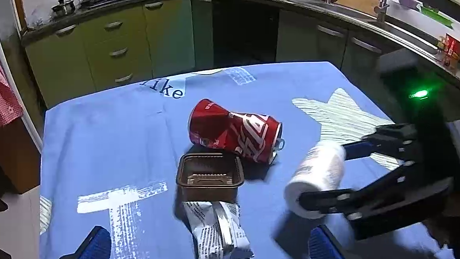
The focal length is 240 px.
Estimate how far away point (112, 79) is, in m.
1.61
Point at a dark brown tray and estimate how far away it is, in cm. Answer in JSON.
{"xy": [207, 177], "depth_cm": 29.4}
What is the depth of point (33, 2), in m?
1.24
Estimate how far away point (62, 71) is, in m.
1.35
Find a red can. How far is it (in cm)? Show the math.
Pixel: (253, 136)
Endpoints: (231, 151), (241, 113)
Apparent size = √((241 − 231)² + (151 − 113)²) = 39 px
Actual size ≈ 4.6 cm
Distance = focal length × actual size / apparent size = 240 × 4.6 / 39 = 28.3 cm
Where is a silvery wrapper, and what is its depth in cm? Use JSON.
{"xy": [218, 250], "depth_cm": 19.8}
